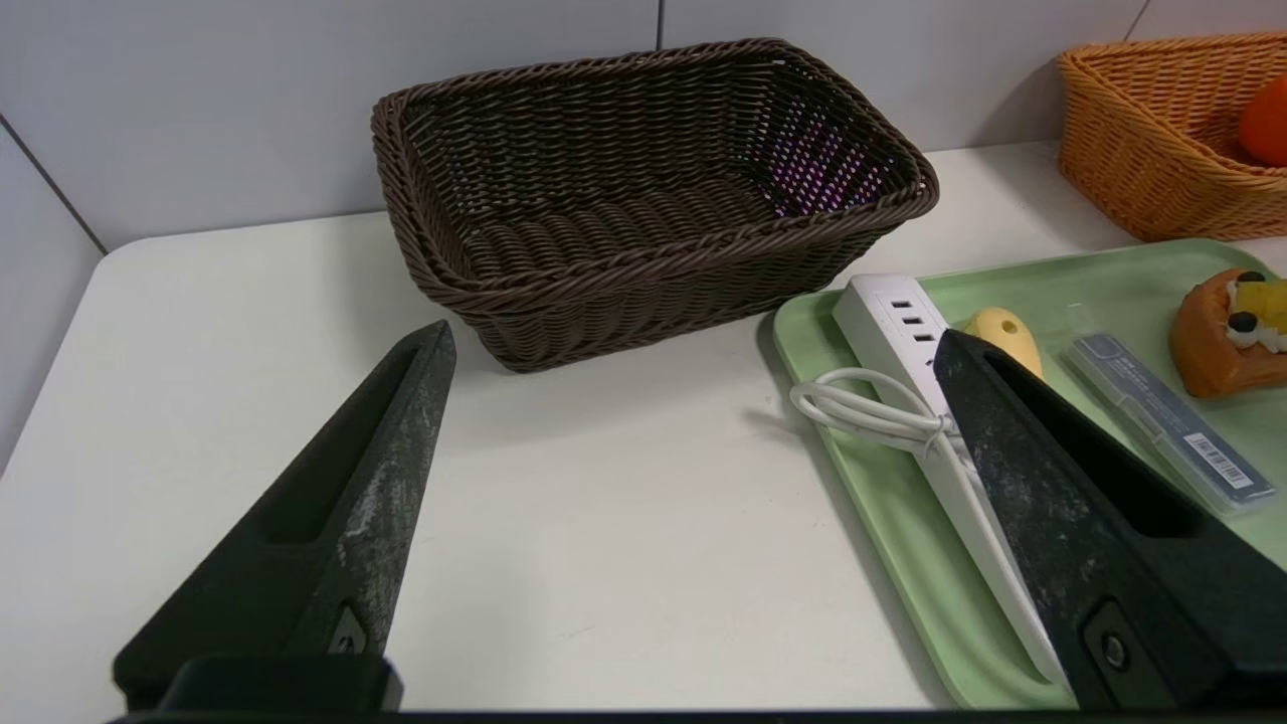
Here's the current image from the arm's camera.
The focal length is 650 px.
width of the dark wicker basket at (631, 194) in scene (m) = 0.189
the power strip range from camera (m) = 0.380
